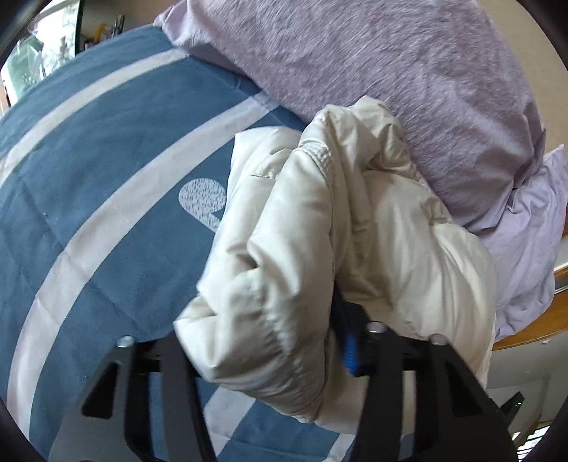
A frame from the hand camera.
- camera range to pixel column 126, row 321: 3.1 in.
- pixel column 282, row 405 depth (from camera): 2.8 in.
- foreground pick, pixel column 187, row 409 vs pixel column 190, row 257: Pixel column 187, row 409.
- viewer distance to pixel column 193, row 268: 4.0 in.
- pixel column 278, row 222 depth value: 3.2 in.
- pixel column 351, row 318 distance from viewpoint: 3.1 in.
